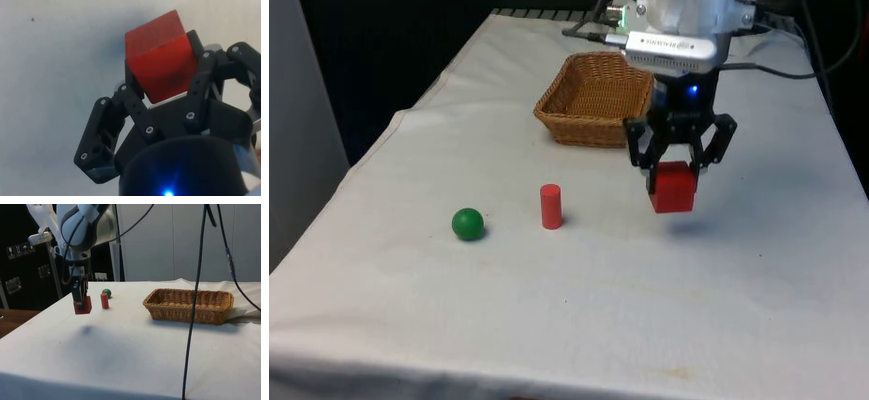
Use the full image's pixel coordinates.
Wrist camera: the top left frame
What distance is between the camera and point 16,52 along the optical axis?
0.33 m

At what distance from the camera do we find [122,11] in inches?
12.01

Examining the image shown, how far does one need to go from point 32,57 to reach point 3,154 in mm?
166

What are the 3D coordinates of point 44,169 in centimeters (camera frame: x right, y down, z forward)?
(-12.7, 10.5, 43.9)

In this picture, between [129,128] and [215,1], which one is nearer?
[215,1]

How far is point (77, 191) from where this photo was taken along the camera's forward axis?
18.51 inches

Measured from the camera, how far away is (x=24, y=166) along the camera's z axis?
0.43 metres

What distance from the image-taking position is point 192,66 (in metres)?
0.20

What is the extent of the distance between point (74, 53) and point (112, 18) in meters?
0.06

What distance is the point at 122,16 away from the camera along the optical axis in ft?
1.01

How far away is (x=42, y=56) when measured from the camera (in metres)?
0.33

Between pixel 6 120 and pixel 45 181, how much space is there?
12.7 cm

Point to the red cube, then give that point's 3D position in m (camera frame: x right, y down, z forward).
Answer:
(161, 63), at (0.021, -0.023, 0.195)

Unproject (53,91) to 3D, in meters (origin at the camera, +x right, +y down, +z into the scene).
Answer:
(-0.093, -0.008, 0.360)

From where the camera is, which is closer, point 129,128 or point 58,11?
point 58,11

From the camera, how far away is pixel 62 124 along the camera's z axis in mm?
391

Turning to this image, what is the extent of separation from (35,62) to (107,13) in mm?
100

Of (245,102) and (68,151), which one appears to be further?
(68,151)
